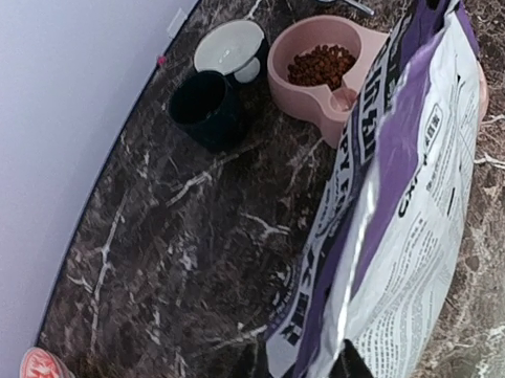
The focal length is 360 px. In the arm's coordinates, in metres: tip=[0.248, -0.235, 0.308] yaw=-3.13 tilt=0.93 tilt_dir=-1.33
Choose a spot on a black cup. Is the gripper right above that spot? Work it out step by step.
Black cup: at (214, 129)
Going straight down, the gripper lands at: (380, 338)
Error right in the image ~ -0.174 m
Error up in the image ~ 0.251 m
Image right, in the arm's axes = (cos(yaw), sin(yaw)) = (cos(-3.13), sin(-3.13)) = (-1.000, -0.012)
Image up, in the arm's axes = (-sin(yaw), cos(yaw)) = (0.012, -1.000)
Move = error right * image right + error up * image up = -0.174 * (-1.000, -0.012) + 0.251 * (0.012, -1.000) = (0.177, -0.249) m
New position = tip + move = (0.248, -0.235) + (0.177, -0.249) = (0.425, -0.484) m
Distance to move = sqrt(0.177**2 + (-0.249)**2) = 0.305 m
Lined up (within 0.02 m)? 0.305 >= 0.02, so no
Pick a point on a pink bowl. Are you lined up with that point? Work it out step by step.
Pink bowl: at (322, 106)
Going straight down, the gripper lands at: (380, 338)
Error right in the image ~ -0.037 m
Error up in the image ~ 0.259 m
Image right, in the arm's axes = (cos(yaw), sin(yaw)) = (cos(-3.13), sin(-3.13)) = (-1.000, -0.012)
Image up, in the arm's axes = (-sin(yaw), cos(yaw)) = (0.012, -1.000)
Move = error right * image right + error up * image up = -0.037 * (-1.000, -0.012) + 0.259 * (0.012, -1.000) = (0.040, -0.259) m
New position = tip + move = (0.248, -0.235) + (0.040, -0.259) = (0.288, -0.494) m
Distance to move = sqrt(0.040**2 + (-0.259)**2) = 0.262 m
Lined up (within 0.02 m)? 0.262 >= 0.02, so no
